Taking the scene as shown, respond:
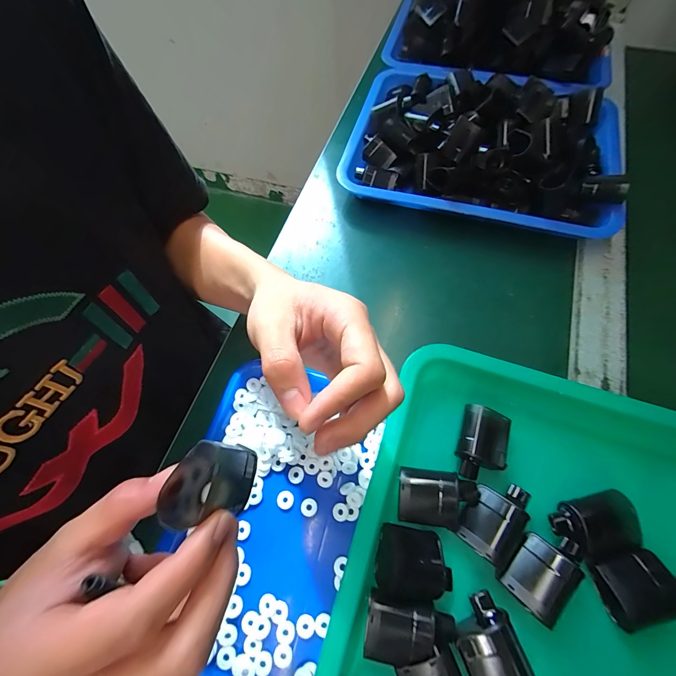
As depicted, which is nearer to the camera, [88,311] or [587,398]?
[88,311]

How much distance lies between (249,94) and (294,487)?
4.369 ft

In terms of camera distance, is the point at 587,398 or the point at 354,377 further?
the point at 587,398

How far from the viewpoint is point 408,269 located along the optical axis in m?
0.394

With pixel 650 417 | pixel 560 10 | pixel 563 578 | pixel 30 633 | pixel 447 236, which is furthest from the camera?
pixel 560 10

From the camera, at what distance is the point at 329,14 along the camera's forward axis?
80.9cm

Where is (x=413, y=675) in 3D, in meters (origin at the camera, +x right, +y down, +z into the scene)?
(0.046, 0.207, 0.200)

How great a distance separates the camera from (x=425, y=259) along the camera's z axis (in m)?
0.391

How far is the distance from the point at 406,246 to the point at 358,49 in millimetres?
730

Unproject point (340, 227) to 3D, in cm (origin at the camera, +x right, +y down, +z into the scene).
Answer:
(0.3, -14.1, 41.9)

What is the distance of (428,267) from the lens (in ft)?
1.271

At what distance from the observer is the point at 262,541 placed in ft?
0.886

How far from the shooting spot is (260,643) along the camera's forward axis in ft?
0.802

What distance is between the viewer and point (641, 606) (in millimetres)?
211

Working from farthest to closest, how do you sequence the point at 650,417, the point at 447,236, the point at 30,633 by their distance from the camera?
the point at 447,236 → the point at 650,417 → the point at 30,633

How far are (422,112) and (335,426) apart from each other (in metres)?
0.434

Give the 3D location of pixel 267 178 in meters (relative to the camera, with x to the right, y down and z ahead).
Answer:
(-0.294, -0.671, 1.366)

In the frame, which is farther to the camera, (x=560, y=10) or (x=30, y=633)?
(x=560, y=10)

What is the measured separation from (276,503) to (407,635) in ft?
0.428

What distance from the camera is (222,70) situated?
3.626 ft

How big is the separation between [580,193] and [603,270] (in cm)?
9.6

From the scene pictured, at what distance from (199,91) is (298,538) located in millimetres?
1480

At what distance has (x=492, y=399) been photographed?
10.62 inches
